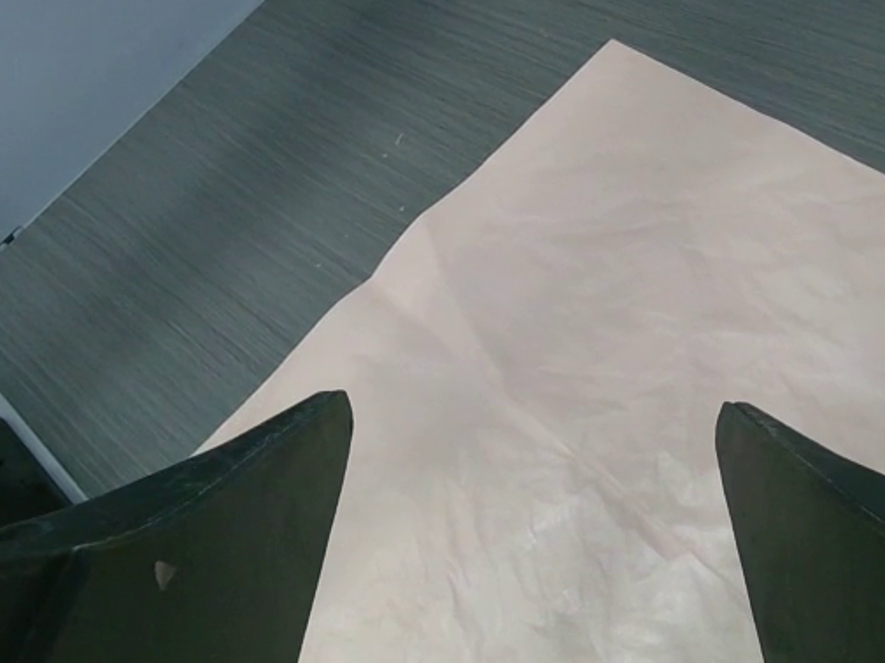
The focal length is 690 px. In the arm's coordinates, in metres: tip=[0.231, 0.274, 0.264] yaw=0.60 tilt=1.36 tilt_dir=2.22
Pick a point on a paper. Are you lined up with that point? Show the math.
Paper: at (658, 256)
Going straight down, the gripper lands at: (639, 578)
Offset right in the image ≈ 0.023 m
Offset up in the image ≈ 0.195 m
Image right, in the arm's axes = (cos(yaw), sin(yaw)) = (cos(0.60), sin(0.60)) = (0.825, 0.565)
Image up, in the arm's axes = (-sin(yaw), cos(yaw)) = (-0.565, 0.825)
Move = offset right × image right + offset up × image up = 0.023 × (0.825, 0.565) + 0.195 × (-0.565, 0.825) = (-0.091, 0.174) m
Goal = tip + move = (0.231, 0.274) + (-0.091, 0.174) = (0.140, 0.448) m
Distance to move = √((-0.091)² + 0.174²) = 0.196 m
Lined up (within 0.02 m)? 0.196 ≥ 0.02, so no
